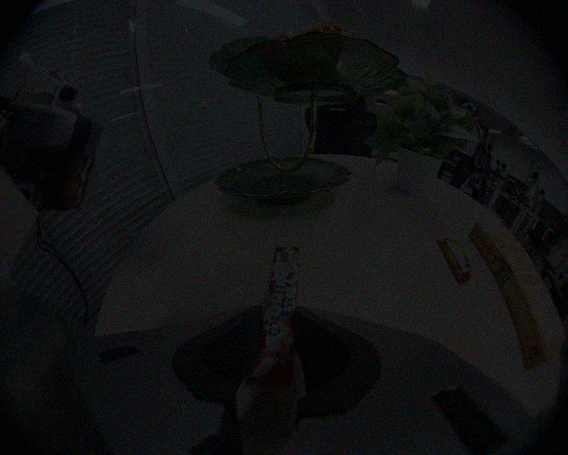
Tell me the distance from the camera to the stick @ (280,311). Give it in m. 0.105 m
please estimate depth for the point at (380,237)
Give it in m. 0.172 m
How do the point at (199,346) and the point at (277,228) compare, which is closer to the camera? the point at (199,346)
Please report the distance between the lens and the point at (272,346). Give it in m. 0.090 m
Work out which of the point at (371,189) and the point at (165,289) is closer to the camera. the point at (165,289)
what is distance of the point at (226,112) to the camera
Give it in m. 0.467 m
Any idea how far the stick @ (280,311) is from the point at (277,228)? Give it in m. 0.114 m
